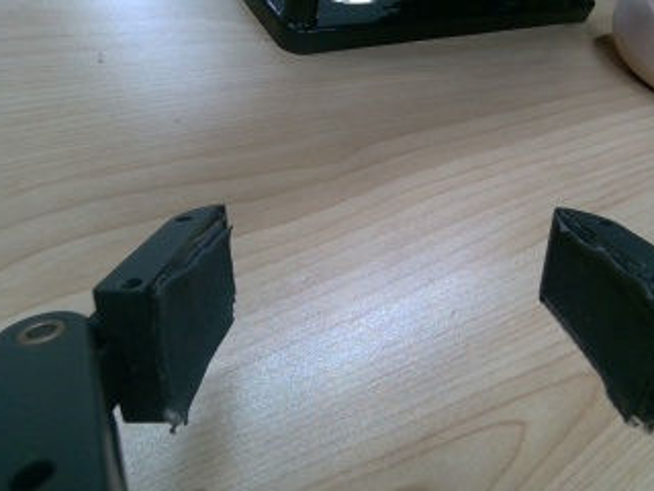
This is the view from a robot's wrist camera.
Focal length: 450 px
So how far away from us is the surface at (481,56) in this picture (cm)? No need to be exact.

27

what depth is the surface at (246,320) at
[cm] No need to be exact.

14

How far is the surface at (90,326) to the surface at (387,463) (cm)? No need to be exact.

9

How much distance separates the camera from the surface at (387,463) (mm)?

123

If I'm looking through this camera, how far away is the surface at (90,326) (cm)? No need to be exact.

7

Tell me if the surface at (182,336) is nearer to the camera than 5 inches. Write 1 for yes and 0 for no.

1

